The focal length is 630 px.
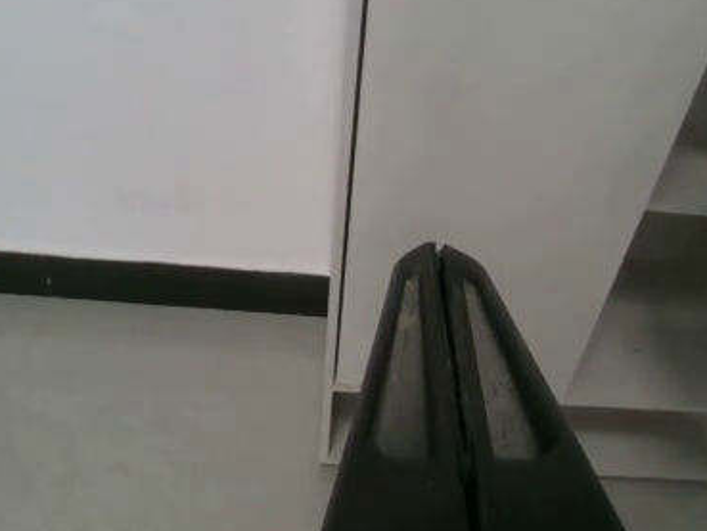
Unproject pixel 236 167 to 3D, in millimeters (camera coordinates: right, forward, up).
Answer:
(-145, 794, 121)

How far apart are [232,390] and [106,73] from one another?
0.403 m

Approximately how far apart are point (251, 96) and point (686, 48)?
47.2cm

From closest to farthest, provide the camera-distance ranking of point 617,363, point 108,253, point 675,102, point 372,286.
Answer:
1. point 675,102
2. point 372,286
3. point 617,363
4. point 108,253

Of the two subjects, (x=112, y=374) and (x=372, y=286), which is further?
(x=112, y=374)

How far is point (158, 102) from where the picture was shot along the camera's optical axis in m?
0.750

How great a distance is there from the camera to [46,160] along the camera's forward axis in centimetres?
79.0

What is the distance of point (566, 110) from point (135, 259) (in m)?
0.616

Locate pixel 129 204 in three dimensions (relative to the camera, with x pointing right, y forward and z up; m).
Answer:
(-0.287, 0.821, 0.078)

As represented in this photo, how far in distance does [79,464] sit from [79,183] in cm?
34.4

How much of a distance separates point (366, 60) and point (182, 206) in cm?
44.8

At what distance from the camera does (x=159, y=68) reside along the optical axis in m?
0.728

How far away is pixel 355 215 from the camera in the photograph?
1.699ft

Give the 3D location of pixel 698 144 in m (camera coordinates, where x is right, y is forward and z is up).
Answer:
(0.396, 0.698, 0.138)

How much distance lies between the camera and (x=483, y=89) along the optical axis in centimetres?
45.6

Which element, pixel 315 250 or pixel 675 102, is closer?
pixel 675 102

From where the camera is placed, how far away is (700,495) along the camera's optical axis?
2.479ft

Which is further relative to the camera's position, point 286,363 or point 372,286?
point 286,363

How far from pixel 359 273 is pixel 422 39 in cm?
20.5

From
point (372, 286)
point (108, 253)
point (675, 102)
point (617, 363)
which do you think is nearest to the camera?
point (675, 102)

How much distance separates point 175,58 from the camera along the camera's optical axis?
0.723 m

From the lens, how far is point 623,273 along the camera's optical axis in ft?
2.690

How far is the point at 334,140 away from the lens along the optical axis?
0.767m
